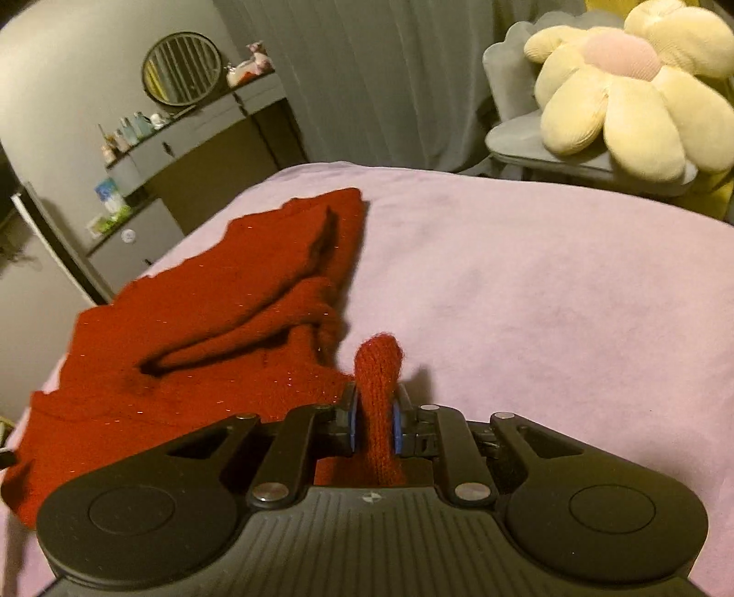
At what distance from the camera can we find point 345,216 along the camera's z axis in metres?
0.31

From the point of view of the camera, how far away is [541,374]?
0.495ft

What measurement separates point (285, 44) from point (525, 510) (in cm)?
165.1

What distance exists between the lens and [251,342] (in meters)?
0.21

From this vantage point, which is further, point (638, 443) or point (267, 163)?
point (267, 163)

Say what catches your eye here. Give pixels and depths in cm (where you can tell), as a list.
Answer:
- flower cushion [633,92]
- chair [527,137]: 57.3 cm

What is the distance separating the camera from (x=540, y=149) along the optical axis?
541mm

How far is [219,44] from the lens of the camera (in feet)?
4.27

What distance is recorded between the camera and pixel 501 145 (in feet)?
1.97

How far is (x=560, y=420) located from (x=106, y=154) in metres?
1.80

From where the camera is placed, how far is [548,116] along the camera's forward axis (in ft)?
1.59

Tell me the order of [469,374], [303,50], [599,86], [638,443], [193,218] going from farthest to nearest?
[193,218]
[303,50]
[599,86]
[469,374]
[638,443]

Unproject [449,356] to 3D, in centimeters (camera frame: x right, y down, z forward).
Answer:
(4.0, 2.4, 17.8)

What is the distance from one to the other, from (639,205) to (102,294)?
1749 millimetres

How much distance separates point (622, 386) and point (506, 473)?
0.338 ft

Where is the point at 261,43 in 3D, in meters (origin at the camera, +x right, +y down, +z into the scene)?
(-0.538, -1.284, 1.224)

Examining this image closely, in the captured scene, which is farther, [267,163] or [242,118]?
[267,163]

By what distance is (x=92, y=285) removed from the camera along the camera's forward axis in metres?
1.16
